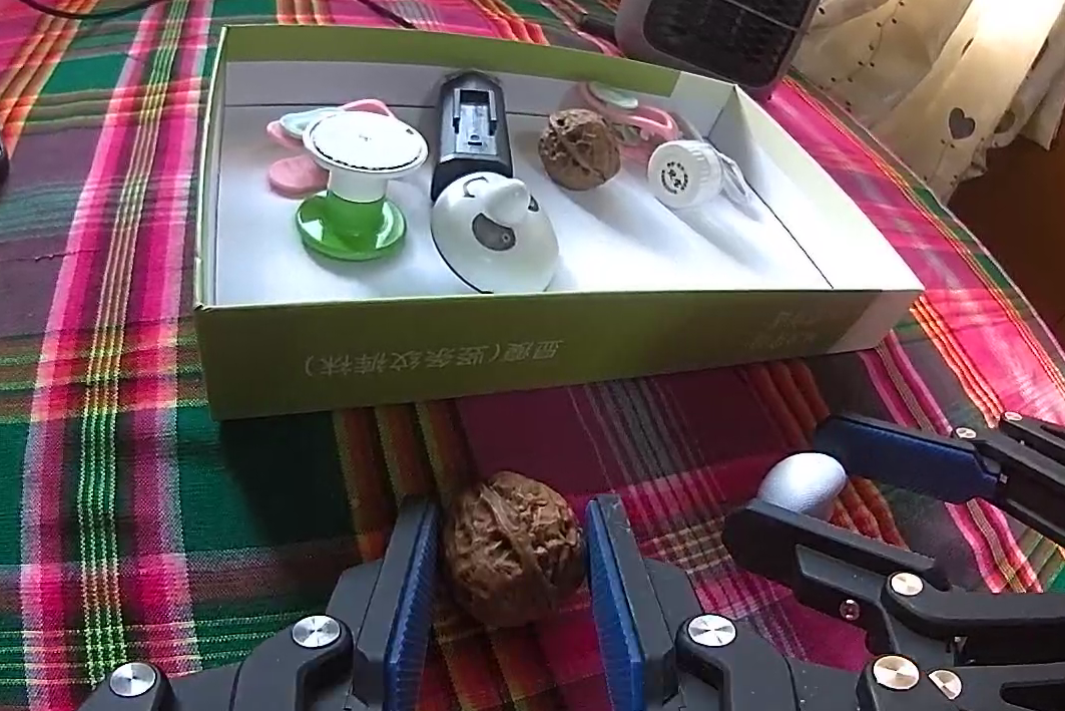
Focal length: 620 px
From the gripper camera's point of view, where exactly is the white domed gadget? Please answer with x, y, z in mm using the axes x right, y down, z forward.
=> (-4, -34, 165)
What are the coordinates, in mm, of the walnut in a camera-centered frame with axes x right, y down, z forward?
=> (0, 34, 108)
Find the white-and-green spool in the camera frame (x right, y down, z forward) and report its coordinates in mm.
=> (-37, -45, 147)
